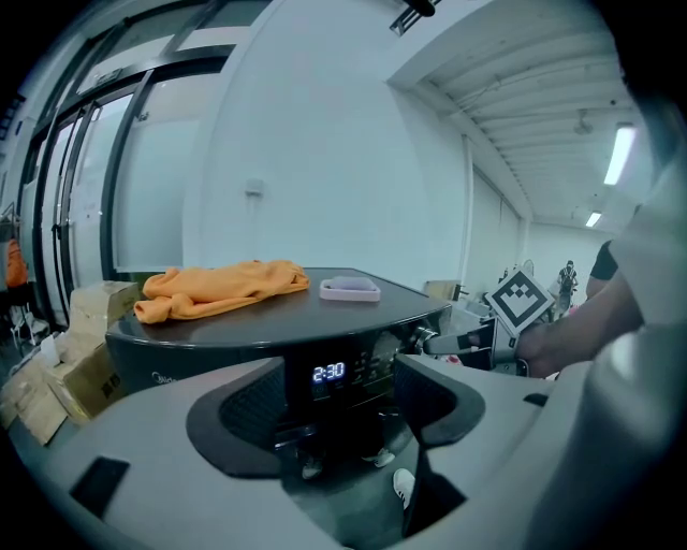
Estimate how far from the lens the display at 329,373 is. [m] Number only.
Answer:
0.184
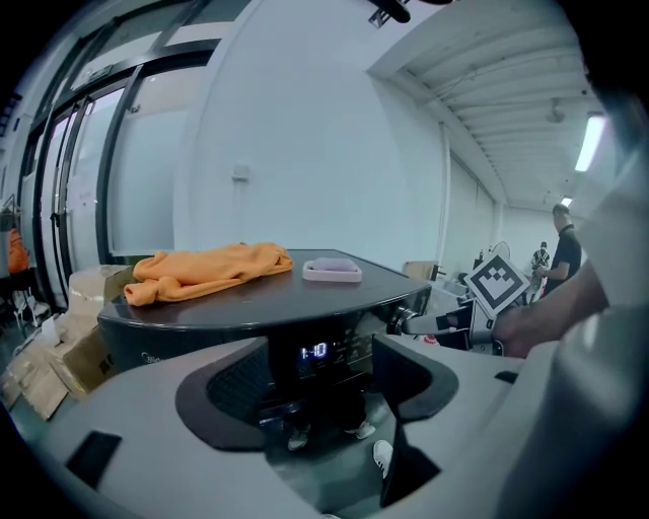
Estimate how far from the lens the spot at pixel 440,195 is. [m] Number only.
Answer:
1.378
